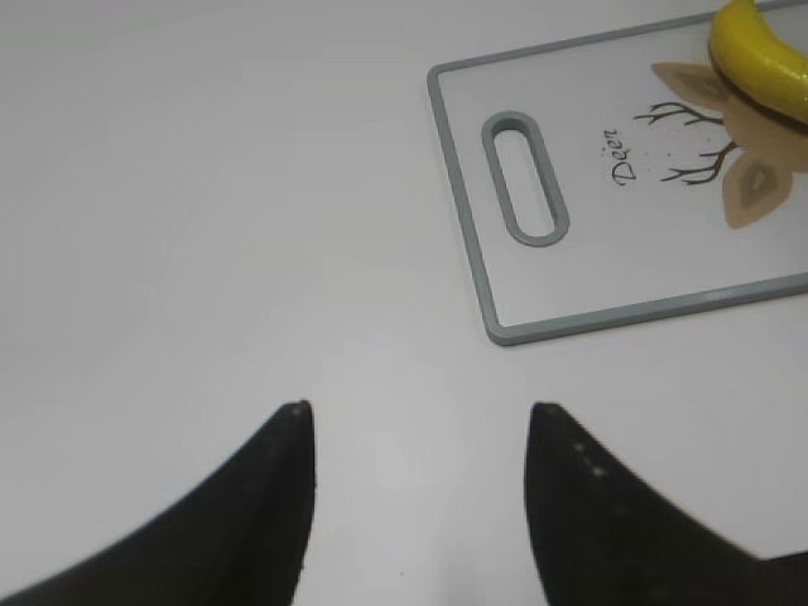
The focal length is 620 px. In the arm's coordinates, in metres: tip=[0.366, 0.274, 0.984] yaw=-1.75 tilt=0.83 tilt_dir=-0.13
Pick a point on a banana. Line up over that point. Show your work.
Banana: pixel (770, 70)
Where the gripper would land: (431, 547)
Gap right in the picture ≈ 0.218 m
Gap up in the picture ≈ 0.280 m
Picture right, in the arm's axes = (cos(yaw), sin(yaw)) = (cos(-1.75), sin(-1.75)) = (-0.178, -0.984)
Picture up, in the arm's axes = (-sin(yaw), cos(yaw)) = (0.984, -0.178)
Move = gap right * picture right + gap up * picture up = 0.218 * (-0.178, -0.984) + 0.280 * (0.984, -0.178) = (0.237, -0.264) m
New position = tip + move = (0.366, 0.274) + (0.237, -0.264) = (0.603, 0.010) m
Length of the move = sqrt(0.237^2 + (-0.264)^2) = 0.355 m
Lined up before moving (within 0.02 m)? 0.355 >= 0.02, so no
